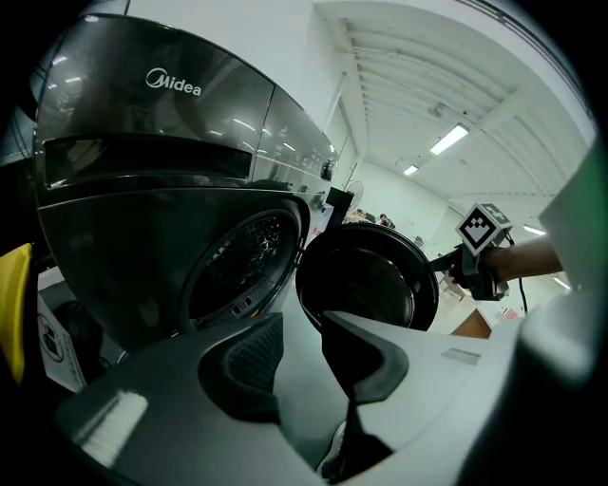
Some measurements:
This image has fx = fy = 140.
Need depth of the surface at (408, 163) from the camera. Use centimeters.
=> about 328 centimetres
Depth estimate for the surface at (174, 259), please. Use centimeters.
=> about 12 centimetres
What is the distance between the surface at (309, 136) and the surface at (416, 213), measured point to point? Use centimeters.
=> about 570 centimetres
